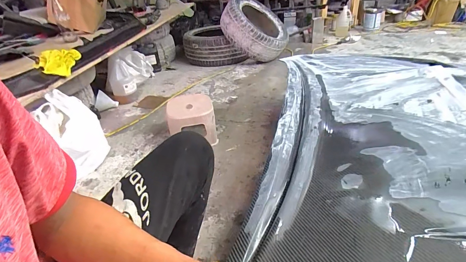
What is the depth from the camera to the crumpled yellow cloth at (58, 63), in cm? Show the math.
Edges: (38, 57), (81, 57)
Real size parallel to the image plane ≈ 18.6 cm
Apparent size = 81 - 38 = 43 px
Focal length ≈ 260 px
Distance from the camera = focal length · real size / apparent size = 260 · 18.6 / 43 = 112.5 cm
